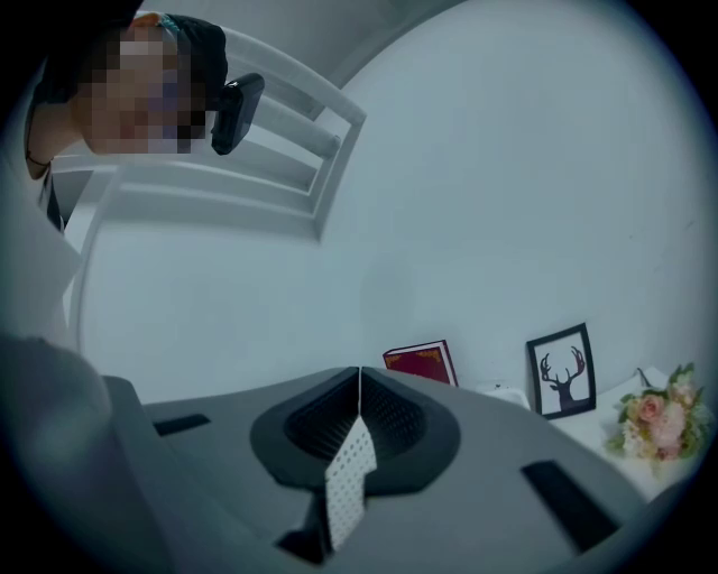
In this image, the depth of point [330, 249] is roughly 75 centimetres.
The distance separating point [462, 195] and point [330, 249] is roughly 55 centimetres.
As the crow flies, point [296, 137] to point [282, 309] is 74 centimetres.
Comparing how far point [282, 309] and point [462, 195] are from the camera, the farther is point [282, 309].
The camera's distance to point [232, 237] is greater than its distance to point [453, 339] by 10 centimetres.
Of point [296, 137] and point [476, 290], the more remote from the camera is point [296, 137].
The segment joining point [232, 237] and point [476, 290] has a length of 78 centimetres.
